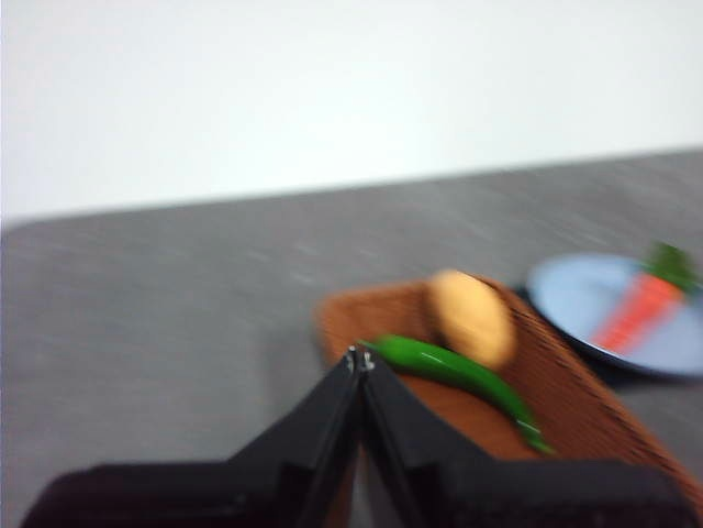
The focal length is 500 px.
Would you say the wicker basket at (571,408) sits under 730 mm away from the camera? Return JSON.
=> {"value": true}
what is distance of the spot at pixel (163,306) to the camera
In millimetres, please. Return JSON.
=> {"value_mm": 568}
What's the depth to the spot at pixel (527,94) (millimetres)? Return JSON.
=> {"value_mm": 862}
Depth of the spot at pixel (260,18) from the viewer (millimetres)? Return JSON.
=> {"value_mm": 687}
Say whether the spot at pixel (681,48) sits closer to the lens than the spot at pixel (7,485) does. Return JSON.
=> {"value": false}
